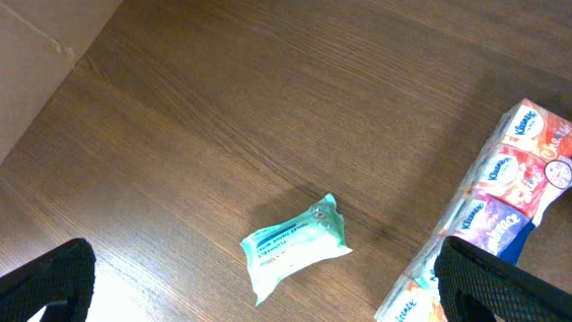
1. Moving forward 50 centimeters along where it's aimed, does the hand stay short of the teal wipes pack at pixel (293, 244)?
no
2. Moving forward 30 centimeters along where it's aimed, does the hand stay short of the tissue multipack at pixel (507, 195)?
no
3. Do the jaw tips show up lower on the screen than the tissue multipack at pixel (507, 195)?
yes
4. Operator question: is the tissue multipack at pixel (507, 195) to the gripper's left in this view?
no
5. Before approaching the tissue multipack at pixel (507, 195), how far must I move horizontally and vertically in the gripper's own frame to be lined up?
right by 21.2 centimeters and down by 10.6 centimeters
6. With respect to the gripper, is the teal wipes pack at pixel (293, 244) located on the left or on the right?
right
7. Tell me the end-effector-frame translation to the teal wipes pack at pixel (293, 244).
right by 1.5 centimeters, down by 17.2 centimeters and forward by 18.5 centimeters
